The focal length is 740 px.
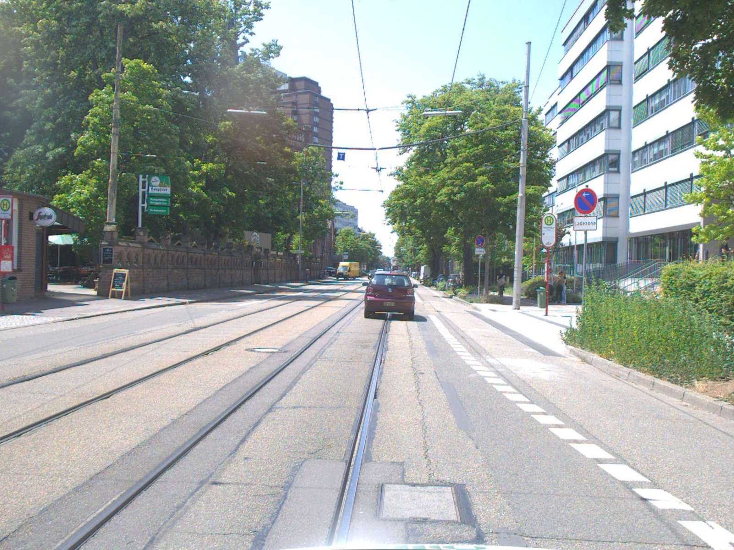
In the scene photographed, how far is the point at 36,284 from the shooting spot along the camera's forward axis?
25.8 m

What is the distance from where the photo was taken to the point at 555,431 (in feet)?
23.8

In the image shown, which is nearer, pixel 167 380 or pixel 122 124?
pixel 167 380

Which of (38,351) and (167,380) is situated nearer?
(167,380)

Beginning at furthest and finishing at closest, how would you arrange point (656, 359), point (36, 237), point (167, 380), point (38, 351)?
1. point (36, 237)
2. point (38, 351)
3. point (656, 359)
4. point (167, 380)

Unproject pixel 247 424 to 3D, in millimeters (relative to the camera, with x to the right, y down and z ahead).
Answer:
(-1144, 1371, 7168)

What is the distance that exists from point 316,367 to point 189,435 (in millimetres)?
4772

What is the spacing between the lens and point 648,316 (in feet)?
43.0

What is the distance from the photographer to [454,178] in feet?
129

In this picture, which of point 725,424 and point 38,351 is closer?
point 725,424

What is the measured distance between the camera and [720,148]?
2285 centimetres

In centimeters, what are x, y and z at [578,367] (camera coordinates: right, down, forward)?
(374, 156, 1301)

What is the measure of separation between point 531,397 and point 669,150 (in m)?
41.2

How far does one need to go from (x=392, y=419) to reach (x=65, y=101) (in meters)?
39.1

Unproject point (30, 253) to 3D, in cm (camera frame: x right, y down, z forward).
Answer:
(-1136, -69, 2534)

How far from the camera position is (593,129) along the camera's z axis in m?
57.9

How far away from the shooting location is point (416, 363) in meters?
12.3

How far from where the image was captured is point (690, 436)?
7.33 metres

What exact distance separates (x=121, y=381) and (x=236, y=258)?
1705 inches

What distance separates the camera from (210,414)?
25.1ft

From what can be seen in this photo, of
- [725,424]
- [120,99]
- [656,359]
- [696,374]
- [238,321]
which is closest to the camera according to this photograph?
[725,424]

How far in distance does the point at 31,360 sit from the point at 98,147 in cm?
2647

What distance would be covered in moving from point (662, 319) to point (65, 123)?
121ft
